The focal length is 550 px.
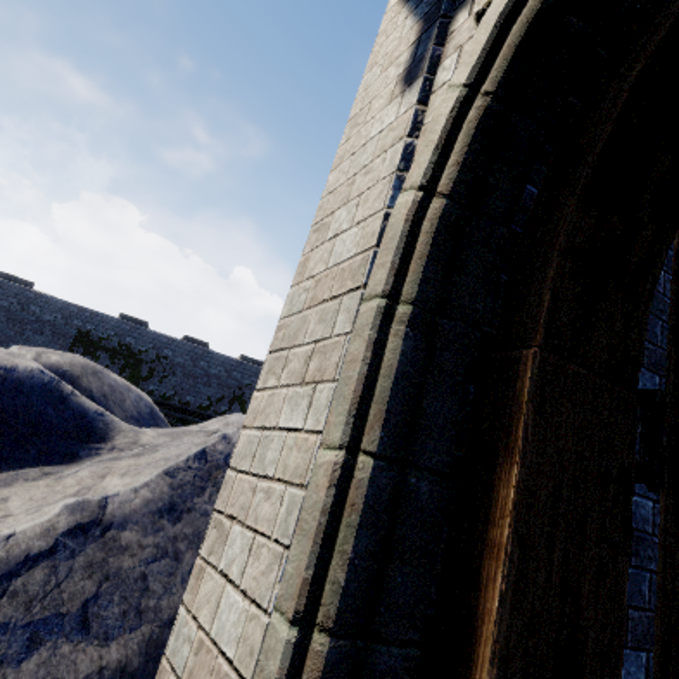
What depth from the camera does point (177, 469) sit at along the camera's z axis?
416 cm

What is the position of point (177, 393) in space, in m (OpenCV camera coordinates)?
(-6.45, 2.01, 24.39)

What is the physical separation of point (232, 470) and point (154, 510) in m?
1.29

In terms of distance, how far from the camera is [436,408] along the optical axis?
1.41 m

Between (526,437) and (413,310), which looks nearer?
(526,437)

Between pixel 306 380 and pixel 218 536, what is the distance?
79cm

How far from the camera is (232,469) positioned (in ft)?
9.02

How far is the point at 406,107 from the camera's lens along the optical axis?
8.09 feet

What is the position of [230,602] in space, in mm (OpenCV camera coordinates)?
(-366, 920, 2210)

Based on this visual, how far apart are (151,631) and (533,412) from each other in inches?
106

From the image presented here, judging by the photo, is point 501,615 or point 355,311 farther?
point 355,311

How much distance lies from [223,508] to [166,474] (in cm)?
155

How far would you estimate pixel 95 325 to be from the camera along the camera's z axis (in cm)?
2332

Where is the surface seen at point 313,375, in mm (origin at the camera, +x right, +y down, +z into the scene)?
(-89, 133, 2290)

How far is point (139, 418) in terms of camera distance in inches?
240

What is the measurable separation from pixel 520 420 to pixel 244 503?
1.47 meters

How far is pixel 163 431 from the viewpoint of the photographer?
5483 mm

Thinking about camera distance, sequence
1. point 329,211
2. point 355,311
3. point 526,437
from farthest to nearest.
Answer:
point 329,211
point 355,311
point 526,437

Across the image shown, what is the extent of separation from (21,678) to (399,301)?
2.41 metres

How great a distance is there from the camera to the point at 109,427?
500 cm

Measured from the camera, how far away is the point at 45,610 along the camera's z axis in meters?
2.97

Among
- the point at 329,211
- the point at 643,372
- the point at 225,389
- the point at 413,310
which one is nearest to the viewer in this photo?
the point at 413,310

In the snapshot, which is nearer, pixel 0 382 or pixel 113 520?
pixel 113 520
